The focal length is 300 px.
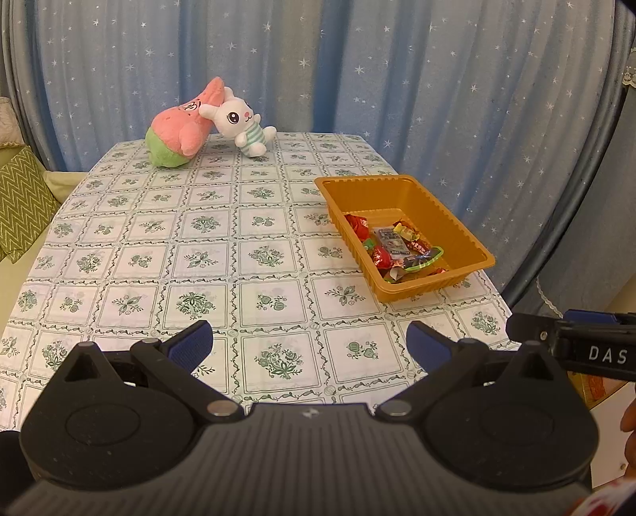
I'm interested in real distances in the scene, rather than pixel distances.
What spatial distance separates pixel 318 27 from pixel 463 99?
1.663 ft

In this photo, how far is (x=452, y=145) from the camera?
886 mm

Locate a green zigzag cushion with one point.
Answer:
[20, 206]

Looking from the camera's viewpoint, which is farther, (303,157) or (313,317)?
(303,157)

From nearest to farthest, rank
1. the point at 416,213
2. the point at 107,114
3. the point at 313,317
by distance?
the point at 313,317 < the point at 416,213 < the point at 107,114

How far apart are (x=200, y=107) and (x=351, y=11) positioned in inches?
21.36

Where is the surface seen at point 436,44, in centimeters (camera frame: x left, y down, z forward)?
(-39.2, -64.1, 69.1)

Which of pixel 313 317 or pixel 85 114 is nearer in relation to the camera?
pixel 313 317

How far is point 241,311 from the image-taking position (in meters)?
0.359

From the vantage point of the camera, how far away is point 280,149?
2.405 feet

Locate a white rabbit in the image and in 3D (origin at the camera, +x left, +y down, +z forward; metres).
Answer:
(243,123), at (0.152, -0.291, 0.621)

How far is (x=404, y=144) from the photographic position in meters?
0.954

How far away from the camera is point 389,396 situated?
289 millimetres

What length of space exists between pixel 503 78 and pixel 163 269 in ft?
3.604

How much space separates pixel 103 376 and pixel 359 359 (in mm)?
299

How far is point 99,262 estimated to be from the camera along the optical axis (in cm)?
38.4

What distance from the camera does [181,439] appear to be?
47 millimetres

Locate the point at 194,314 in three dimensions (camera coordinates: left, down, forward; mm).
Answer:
(144, 79, 347)

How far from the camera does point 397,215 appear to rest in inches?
21.89

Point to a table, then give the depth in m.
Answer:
(207, 254), 0.428 m
